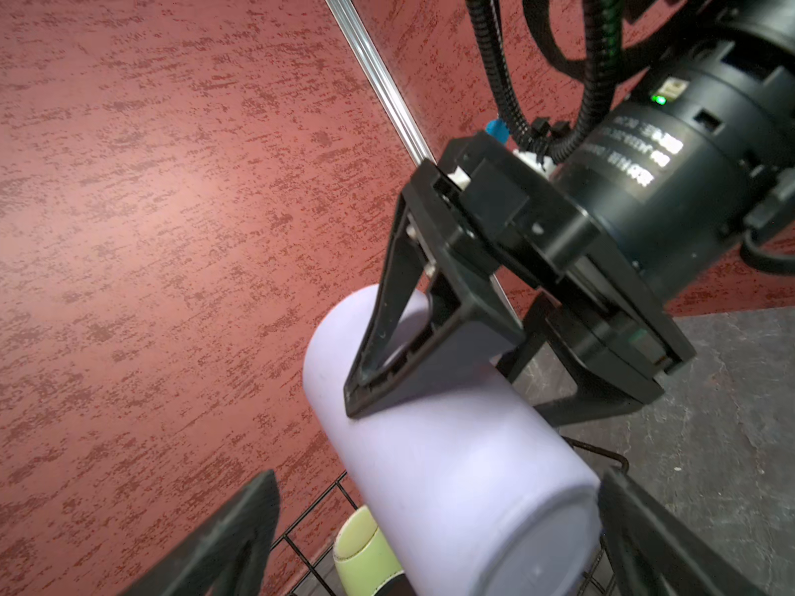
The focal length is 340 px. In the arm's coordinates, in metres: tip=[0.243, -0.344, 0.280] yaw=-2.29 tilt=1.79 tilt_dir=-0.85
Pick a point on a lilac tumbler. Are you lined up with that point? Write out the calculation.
Lilac tumbler: at (454, 465)
Going straight down, the gripper lands at: (440, 488)
Offset right in the image ≈ 0.005 m
Offset up in the image ≈ 0.004 m
Image right, in the arm's axes = (cos(yaw), sin(yaw)) = (cos(-2.29), sin(-2.29)) = (-0.659, -0.752)
Image up, in the arm's axes = (-sin(yaw), cos(yaw)) = (0.752, -0.659)
Move = offset right × image right + offset up × image up = 0.005 × (-0.659, -0.752) + 0.004 × (0.752, -0.659) = (0.000, -0.006) m
Goal = tip + move = (0.243, -0.344) + (0.000, -0.006) = (0.243, -0.350) m
Distance to move = √(0.000² + (-0.006)²) = 0.006 m
Lined up (within 0.02 m)? 0.006 < 0.02, so yes
